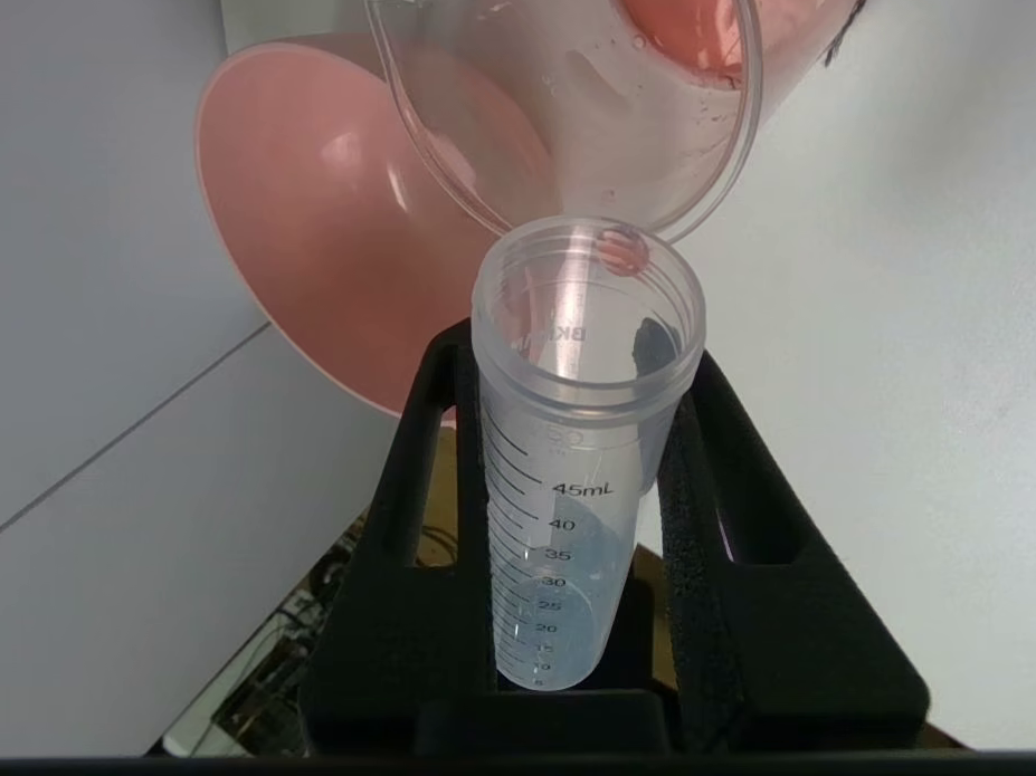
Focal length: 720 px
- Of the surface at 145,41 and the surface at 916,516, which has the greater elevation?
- The one that's higher is the surface at 145,41.
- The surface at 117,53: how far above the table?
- The surface at 117,53 is 61 millimetres above the table.
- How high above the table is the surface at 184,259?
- The surface at 184,259 is 54 millimetres above the table.
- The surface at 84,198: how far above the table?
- Relative to the table, the height of the surface at 84,198 is 94 millimetres.
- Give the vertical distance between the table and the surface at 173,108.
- The surface at 173,108 is 41 millimetres above the table.
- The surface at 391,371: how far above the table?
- Relative to the table, the height of the surface at 391,371 is 66 millimetres.
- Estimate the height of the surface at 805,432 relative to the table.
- Measured up from the table, the surface at 805,432 is at 0 millimetres.
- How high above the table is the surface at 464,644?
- Measured up from the table, the surface at 464,644 is at 204 millimetres.
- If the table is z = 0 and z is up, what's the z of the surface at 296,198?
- Measured up from the table, the surface at 296,198 is at 50 millimetres.
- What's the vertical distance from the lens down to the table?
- The lens's height over the table is 229 millimetres.
